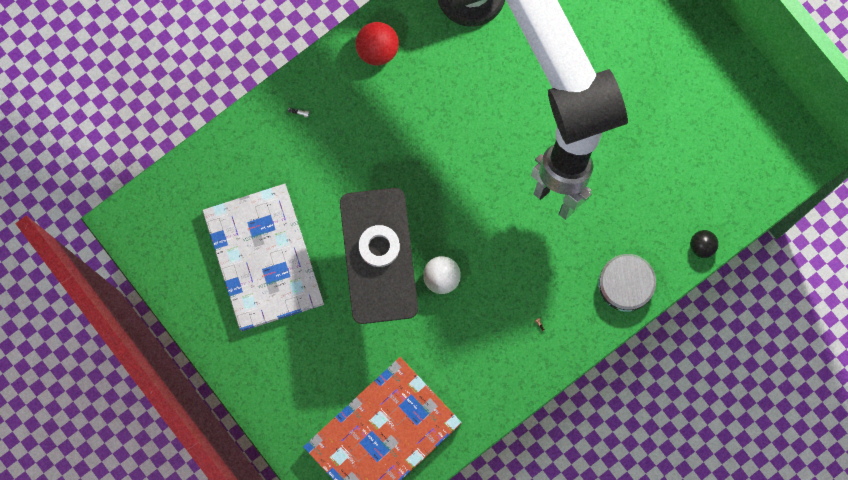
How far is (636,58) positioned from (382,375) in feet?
2.07

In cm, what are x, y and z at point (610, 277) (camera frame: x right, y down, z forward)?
(28.1, 5.7, 313.5)

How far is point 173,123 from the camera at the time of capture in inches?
156.22

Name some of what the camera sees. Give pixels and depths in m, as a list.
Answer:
- ball (441, 275): 3.114 m

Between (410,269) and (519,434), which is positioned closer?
(410,269)

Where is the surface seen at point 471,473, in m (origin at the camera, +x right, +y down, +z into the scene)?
(0.088, 0.435, 3.869)

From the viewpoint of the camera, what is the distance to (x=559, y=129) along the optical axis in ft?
9.62

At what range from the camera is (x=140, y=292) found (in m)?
3.17

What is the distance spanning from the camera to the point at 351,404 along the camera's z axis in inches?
122.57

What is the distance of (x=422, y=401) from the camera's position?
311.4cm

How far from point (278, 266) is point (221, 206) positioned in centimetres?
12.7

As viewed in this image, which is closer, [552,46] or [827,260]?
[552,46]

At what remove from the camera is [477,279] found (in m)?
3.17

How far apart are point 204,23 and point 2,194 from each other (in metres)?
0.51

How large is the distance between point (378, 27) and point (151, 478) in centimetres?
113.0

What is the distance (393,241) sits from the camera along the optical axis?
303.4cm

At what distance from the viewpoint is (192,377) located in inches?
153.43

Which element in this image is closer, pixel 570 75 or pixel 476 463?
pixel 570 75
